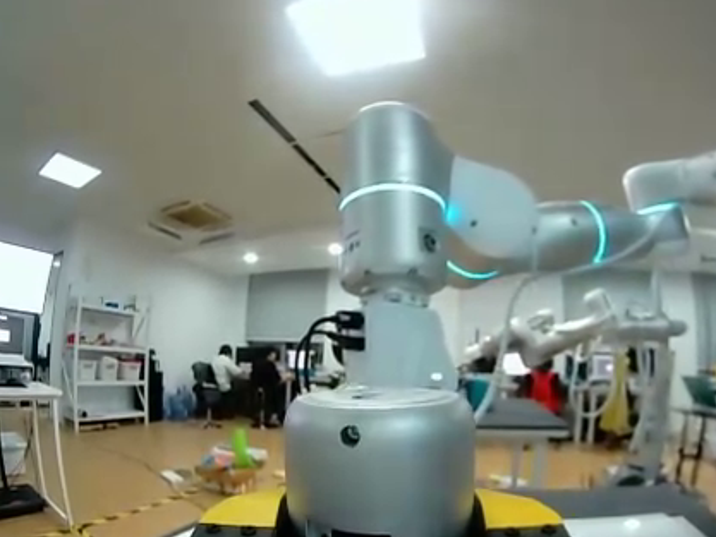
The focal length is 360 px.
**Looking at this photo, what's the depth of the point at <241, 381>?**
Looks like 5.18 meters.

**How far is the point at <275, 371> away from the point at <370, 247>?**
That's roughly 5.20 meters.

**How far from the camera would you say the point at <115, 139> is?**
2.47 meters or so.

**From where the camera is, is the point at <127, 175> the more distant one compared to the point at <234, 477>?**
yes

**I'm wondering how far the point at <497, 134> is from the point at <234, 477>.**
Best guess: 3.10 meters.

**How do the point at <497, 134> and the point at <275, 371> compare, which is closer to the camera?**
The point at <497, 134> is closest.

